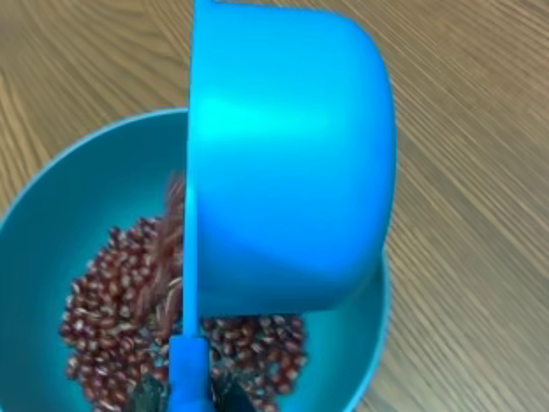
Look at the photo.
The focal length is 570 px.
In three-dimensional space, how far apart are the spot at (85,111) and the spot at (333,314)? 243 millimetres.
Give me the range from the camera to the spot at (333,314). 262 millimetres.
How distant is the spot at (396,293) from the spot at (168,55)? 239 millimetres.
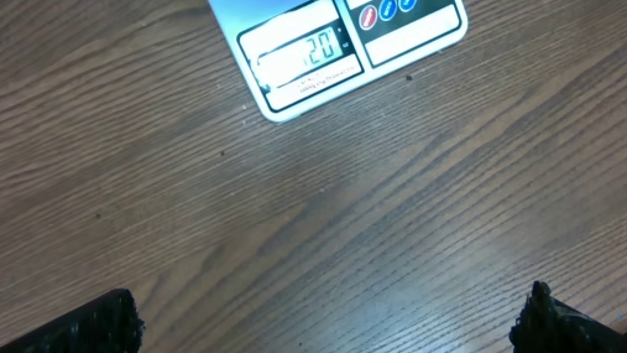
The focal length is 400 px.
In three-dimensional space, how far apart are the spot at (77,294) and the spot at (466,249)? 288 millimetres.
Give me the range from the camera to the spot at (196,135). 289 millimetres.
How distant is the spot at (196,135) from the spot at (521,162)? 237 millimetres.
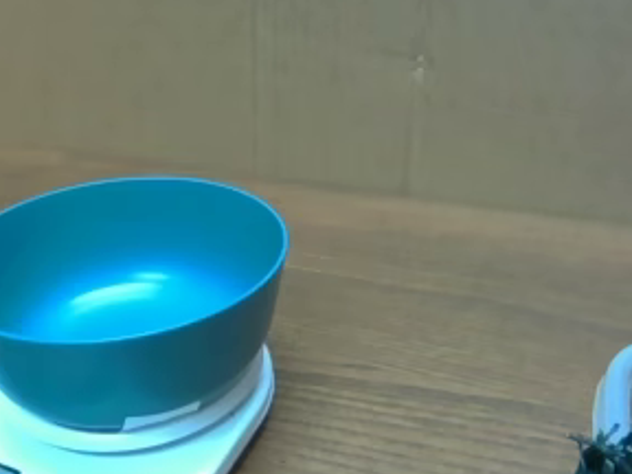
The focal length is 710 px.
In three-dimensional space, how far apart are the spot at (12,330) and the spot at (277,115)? 363 millimetres.
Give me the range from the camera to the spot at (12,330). 365 millimetres.
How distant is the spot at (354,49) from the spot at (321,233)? 163 millimetres.
